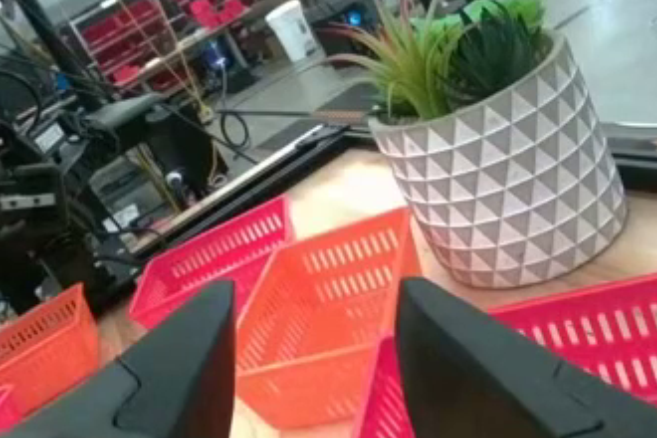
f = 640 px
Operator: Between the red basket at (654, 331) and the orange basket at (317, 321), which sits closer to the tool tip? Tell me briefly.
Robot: The red basket.
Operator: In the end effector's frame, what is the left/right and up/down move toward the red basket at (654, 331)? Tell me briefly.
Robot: Go 16.3 cm right and 9.6 cm down.
